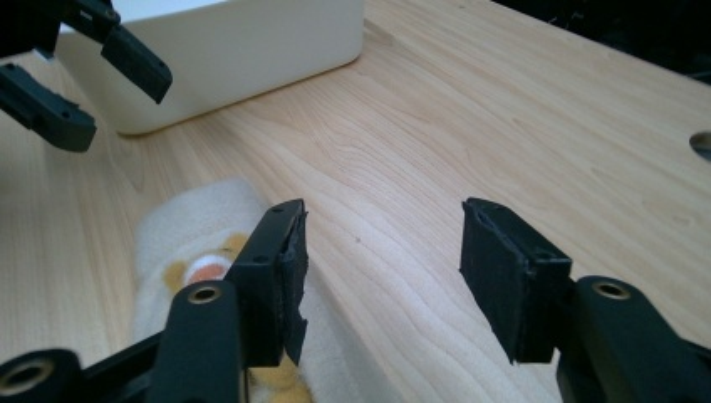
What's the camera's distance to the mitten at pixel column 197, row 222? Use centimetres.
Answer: around 19.8 centimetres
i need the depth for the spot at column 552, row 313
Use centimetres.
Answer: around 7.3 centimetres
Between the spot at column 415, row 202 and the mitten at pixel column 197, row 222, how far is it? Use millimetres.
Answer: around 142 millimetres
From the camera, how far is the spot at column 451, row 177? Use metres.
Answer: around 0.273 metres
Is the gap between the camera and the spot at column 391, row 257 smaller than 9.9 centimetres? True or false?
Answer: false
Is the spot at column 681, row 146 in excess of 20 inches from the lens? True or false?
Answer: false
